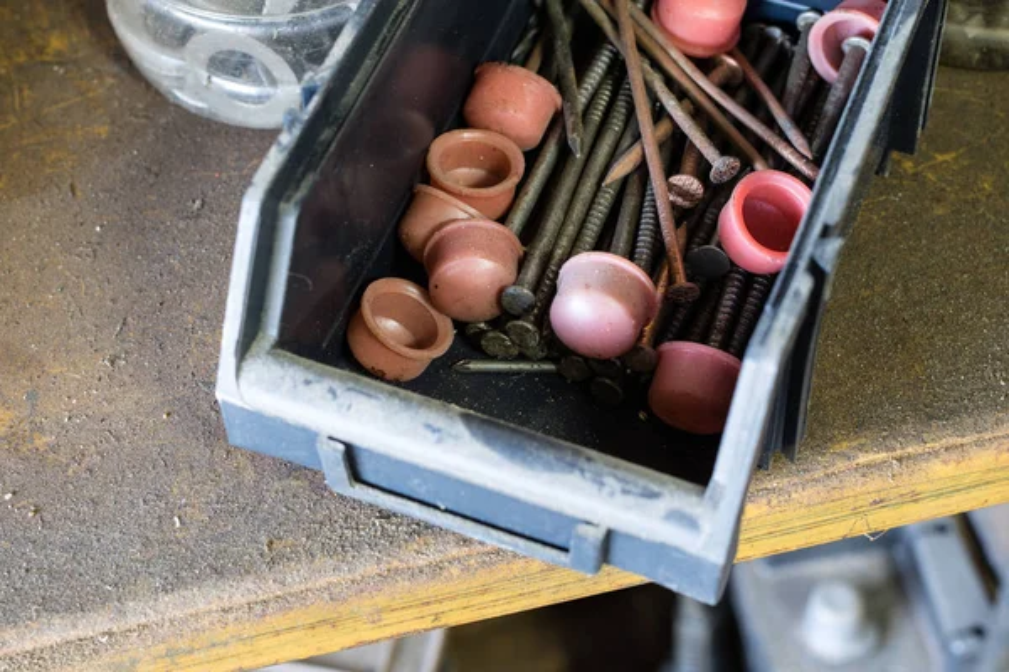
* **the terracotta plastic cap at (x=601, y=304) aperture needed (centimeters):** 2
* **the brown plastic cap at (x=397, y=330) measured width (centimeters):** 2
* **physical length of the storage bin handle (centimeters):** 5
